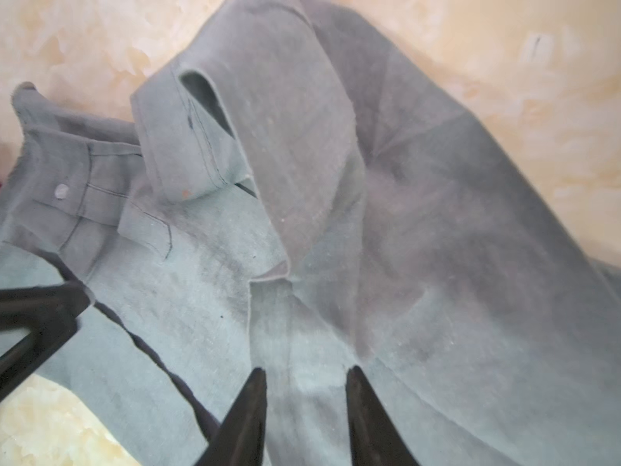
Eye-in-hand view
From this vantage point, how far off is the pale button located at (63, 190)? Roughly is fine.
21 centimeters.
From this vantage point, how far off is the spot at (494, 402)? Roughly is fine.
13 centimeters.
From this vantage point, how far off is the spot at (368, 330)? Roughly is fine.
15 centimeters.
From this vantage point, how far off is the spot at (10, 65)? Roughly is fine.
26 centimeters.
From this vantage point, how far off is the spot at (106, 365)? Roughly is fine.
22 centimeters.
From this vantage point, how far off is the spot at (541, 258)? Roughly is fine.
14 centimeters.
